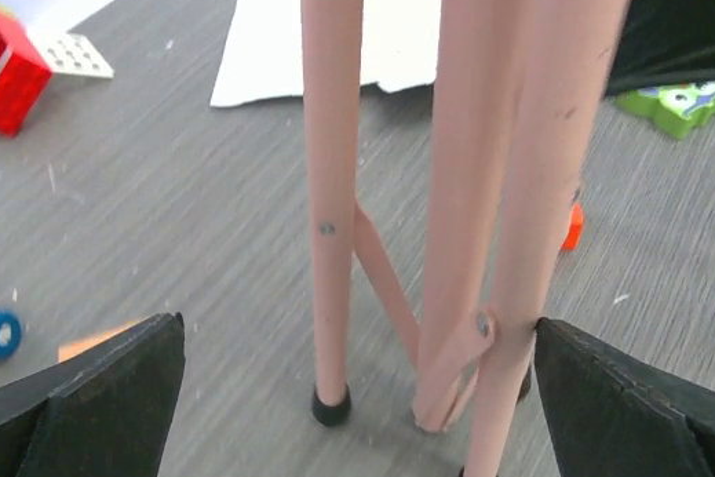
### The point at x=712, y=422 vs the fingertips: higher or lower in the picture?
lower

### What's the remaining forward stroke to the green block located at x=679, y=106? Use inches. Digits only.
10

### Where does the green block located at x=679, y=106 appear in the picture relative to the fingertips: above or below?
above

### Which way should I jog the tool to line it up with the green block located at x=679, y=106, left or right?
right

